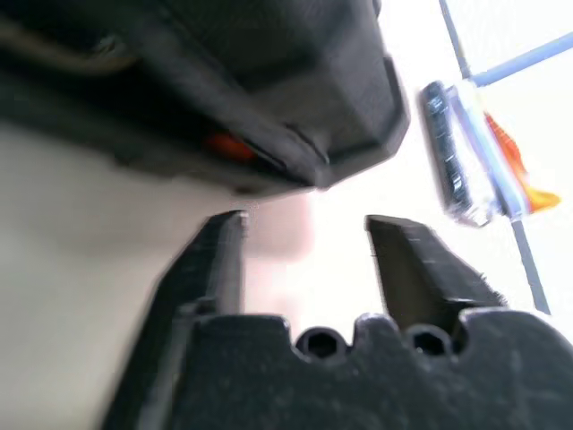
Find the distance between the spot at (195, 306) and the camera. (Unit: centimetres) about 7.1 cm
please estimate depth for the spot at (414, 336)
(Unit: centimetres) about 6.3 cm
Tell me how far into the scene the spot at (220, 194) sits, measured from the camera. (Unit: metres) about 0.134 m
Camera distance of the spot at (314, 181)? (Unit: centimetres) about 14.3 cm
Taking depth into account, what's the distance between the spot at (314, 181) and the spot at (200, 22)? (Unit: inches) about 3.0 in
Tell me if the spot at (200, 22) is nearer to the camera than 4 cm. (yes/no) no
